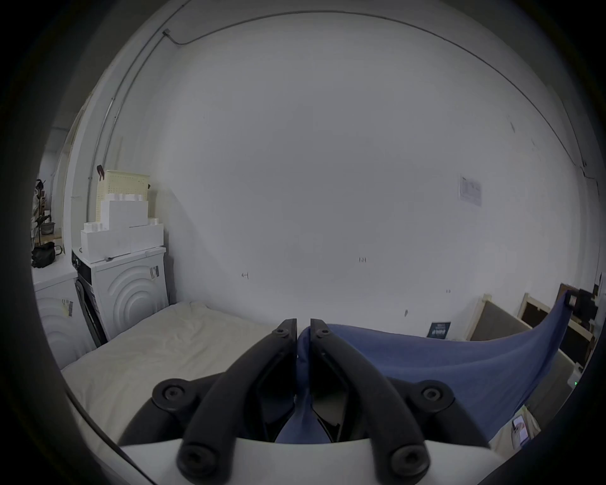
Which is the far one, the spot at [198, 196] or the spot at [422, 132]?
spot at [198, 196]

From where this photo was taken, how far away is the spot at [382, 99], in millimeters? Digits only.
763

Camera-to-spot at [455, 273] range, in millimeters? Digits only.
826

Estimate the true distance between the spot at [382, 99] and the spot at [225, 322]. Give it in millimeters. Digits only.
1589

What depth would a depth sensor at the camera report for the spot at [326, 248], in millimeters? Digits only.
928

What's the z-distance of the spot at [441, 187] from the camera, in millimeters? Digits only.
786

